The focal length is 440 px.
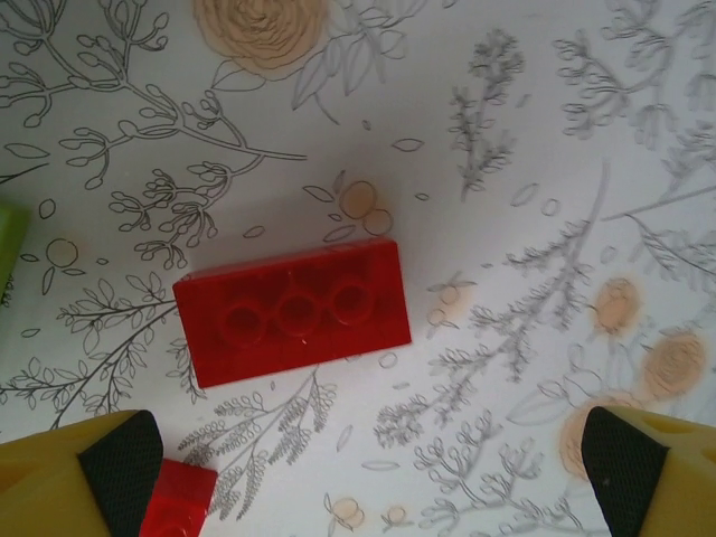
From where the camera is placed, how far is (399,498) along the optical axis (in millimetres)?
167

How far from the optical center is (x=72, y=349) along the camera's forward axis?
13.9 centimetres

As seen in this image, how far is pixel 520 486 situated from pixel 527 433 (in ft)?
0.076

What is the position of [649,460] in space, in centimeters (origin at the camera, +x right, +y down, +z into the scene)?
(4.8, 3.2, 7.3)

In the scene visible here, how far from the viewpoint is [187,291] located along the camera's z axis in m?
0.120

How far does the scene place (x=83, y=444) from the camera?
7.4cm

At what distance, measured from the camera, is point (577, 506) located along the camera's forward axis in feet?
0.591

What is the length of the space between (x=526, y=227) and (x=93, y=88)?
14.6 centimetres

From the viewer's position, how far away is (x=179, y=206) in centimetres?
13.6

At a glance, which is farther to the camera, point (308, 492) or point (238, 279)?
point (308, 492)

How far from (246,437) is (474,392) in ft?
0.278

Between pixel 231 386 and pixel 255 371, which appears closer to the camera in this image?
pixel 255 371

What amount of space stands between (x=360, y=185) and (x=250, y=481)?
0.113 m

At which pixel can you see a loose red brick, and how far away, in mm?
[293,310], 126 mm

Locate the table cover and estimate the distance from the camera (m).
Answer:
(503, 134), 0.147 m

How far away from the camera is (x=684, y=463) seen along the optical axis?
0.065 meters

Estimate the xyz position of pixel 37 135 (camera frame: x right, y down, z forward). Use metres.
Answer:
(-0.096, -0.039, 0.127)

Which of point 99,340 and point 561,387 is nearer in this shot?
point 99,340

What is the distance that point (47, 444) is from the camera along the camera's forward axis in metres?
0.074
